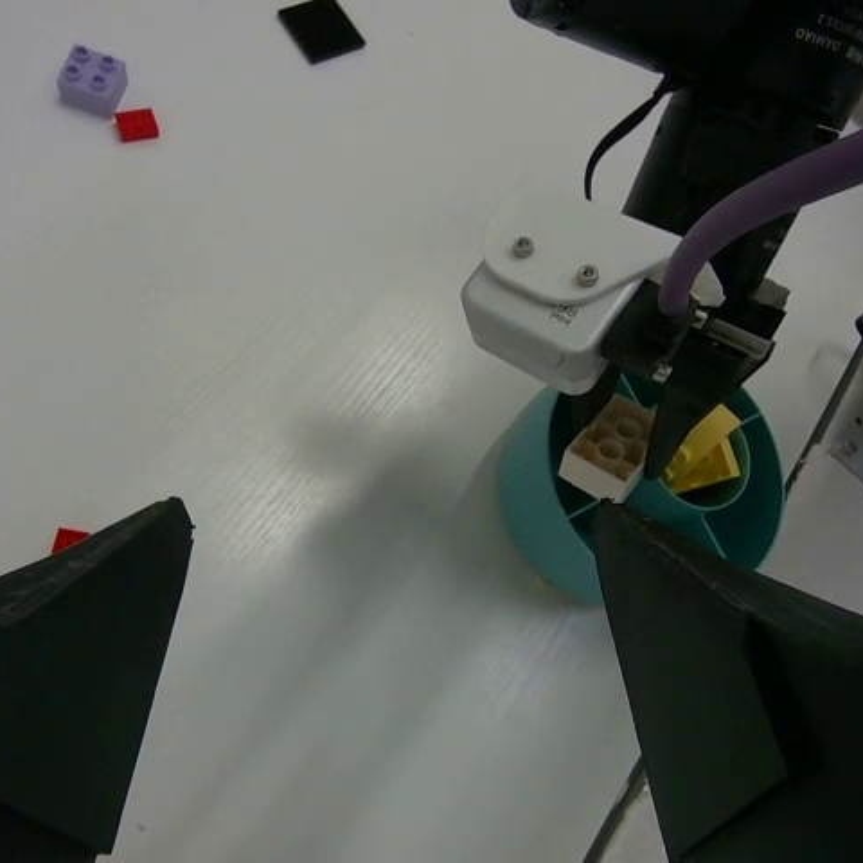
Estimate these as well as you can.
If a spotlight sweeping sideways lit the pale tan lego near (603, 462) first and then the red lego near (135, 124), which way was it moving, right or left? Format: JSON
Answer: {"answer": "left"}
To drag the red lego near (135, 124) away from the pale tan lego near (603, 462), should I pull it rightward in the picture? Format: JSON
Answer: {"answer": "no"}
